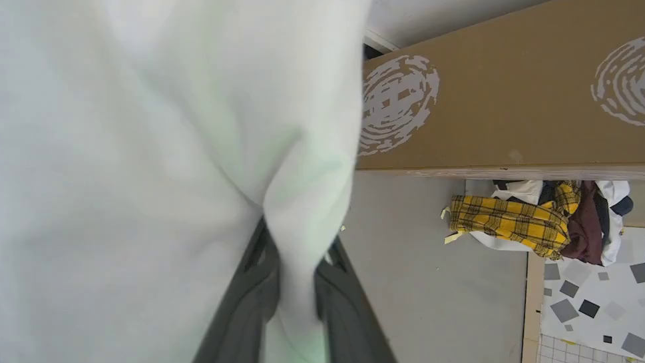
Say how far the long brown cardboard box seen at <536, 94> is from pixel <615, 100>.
3.7 inches.
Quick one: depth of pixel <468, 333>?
46.2 inches.
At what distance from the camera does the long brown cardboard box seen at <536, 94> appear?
20.2 inches.
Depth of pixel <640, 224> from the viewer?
53.5 inches.
